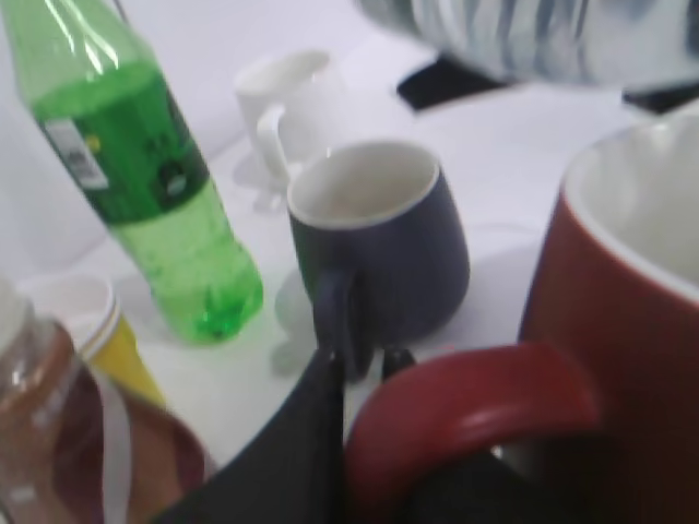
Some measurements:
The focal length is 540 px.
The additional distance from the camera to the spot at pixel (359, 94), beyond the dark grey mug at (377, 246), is 32.2 cm.
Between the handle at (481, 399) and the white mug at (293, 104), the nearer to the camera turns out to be the handle.
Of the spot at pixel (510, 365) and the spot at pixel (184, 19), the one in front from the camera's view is the spot at pixel (510, 365).
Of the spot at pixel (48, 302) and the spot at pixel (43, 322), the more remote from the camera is the spot at pixel (48, 302).
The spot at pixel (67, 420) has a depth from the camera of 14.0 cm.
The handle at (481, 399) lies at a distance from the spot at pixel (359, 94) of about 52.4 cm.
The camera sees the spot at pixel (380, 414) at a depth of 7.4 cm.
